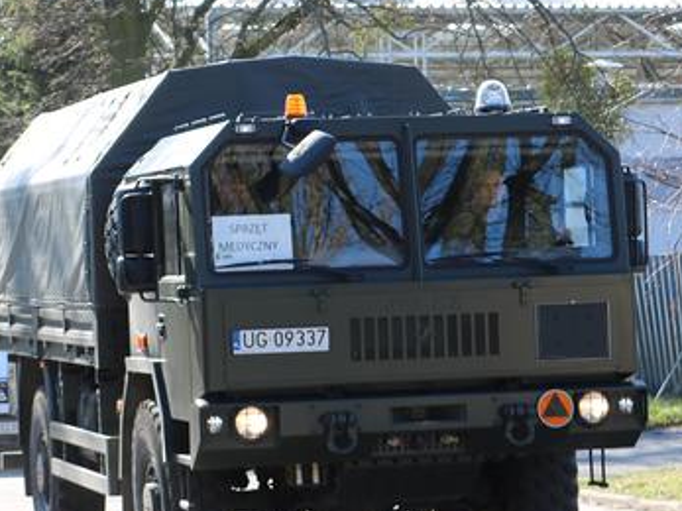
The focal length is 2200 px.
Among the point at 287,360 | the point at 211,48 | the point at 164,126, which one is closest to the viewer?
the point at 287,360

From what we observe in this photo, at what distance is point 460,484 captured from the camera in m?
12.1

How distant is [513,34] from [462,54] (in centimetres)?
73

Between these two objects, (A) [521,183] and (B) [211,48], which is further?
(B) [211,48]

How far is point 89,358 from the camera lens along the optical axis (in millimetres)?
13678

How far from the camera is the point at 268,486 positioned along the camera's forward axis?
1244cm

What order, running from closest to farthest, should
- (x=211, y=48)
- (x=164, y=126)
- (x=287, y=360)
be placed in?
(x=287, y=360), (x=164, y=126), (x=211, y=48)

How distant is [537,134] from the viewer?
1203 centimetres

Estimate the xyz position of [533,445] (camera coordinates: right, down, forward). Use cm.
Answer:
(102, 101, 1173)

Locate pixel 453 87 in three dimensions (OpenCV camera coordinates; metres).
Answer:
(1.94, -2.91, 38.23)

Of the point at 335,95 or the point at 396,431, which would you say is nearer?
the point at 396,431

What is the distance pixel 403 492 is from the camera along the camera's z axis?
11896 mm

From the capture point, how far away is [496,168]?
1200cm

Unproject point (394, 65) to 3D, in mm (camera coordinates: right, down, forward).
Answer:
(341, -1222, 14203)

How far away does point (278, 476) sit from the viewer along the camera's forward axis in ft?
40.5

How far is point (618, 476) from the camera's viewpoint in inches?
778

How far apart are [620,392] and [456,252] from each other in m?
1.16

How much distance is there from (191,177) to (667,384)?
57.9 ft

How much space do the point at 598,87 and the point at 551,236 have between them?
16.5 m

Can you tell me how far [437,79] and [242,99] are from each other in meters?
24.3

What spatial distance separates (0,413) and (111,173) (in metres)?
11.1

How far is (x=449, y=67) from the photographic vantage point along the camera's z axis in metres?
35.9

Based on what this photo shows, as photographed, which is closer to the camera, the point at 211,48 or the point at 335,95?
the point at 335,95
